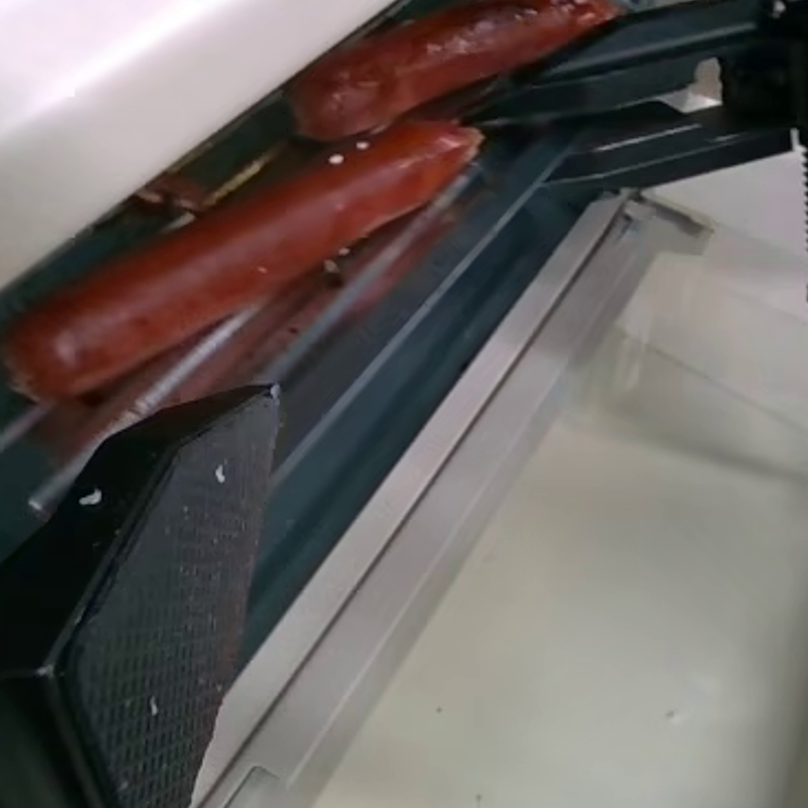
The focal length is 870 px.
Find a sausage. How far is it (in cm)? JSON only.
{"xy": [465, 45], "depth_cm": 18.8}
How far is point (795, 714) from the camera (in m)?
0.222
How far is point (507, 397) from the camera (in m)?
0.251
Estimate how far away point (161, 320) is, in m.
0.150
